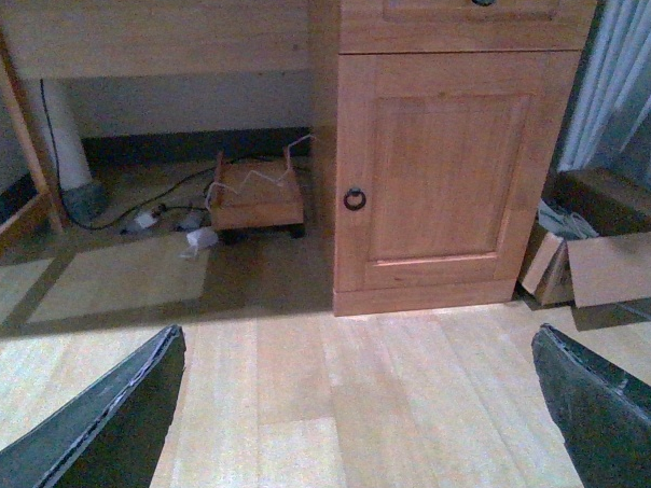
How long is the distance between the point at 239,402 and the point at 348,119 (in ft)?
1.71

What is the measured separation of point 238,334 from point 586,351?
0.86 meters

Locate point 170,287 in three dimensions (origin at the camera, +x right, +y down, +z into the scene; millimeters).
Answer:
(-379, 106, 1044)

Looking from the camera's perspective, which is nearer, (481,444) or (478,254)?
(481,444)

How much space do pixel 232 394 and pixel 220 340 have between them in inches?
5.88

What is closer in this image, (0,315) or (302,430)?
(302,430)

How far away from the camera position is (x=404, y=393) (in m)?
0.76

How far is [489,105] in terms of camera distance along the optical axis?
0.74m

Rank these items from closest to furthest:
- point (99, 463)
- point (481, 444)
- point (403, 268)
point (99, 463) < point (481, 444) < point (403, 268)

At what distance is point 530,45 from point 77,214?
1335 millimetres

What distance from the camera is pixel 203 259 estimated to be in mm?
1152

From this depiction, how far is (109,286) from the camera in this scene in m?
1.05

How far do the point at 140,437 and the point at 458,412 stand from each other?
2.420 ft

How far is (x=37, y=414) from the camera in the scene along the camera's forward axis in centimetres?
71.1

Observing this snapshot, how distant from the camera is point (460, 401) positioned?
739 millimetres

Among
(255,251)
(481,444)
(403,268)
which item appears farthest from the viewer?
(255,251)

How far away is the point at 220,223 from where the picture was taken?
125.1cm

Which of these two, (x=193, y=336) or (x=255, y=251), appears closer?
(x=193, y=336)

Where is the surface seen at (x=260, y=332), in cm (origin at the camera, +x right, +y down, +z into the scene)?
(-13.7, 18.6, 90.1)

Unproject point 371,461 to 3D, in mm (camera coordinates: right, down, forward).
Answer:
(69, 330, 647)

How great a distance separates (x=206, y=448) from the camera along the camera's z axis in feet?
2.18

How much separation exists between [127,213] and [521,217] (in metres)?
1.17

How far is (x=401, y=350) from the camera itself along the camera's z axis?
85.2cm
